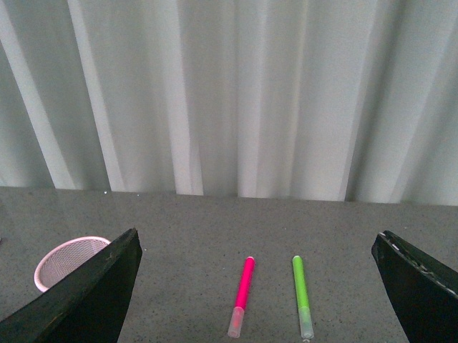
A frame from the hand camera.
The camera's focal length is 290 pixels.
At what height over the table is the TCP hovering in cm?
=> 29.1
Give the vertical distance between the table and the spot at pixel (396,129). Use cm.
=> 16.5
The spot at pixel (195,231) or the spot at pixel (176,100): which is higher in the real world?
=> spot at pixel (176,100)
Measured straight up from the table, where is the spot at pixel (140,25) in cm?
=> 34.4
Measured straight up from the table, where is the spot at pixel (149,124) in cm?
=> 15.5
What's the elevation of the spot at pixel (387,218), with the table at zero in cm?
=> 0.0
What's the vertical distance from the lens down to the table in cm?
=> 36.0
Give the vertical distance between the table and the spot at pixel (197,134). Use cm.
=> 14.5
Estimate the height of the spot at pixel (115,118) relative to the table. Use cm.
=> 17.9
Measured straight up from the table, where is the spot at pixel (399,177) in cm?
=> 6.1
